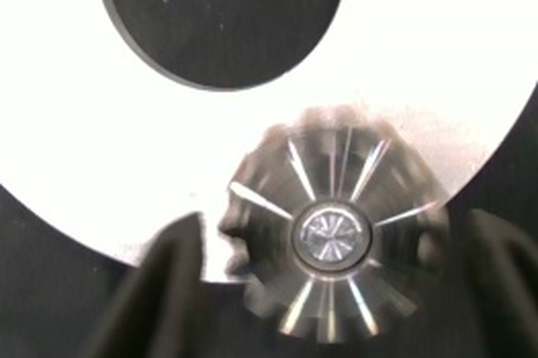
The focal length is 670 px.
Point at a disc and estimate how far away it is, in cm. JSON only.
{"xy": [21, 80], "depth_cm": 14.2}
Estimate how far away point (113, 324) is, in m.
0.092
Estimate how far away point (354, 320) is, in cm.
11.9
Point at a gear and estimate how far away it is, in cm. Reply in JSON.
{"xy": [330, 238], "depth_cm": 11.4}
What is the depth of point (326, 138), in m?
0.118
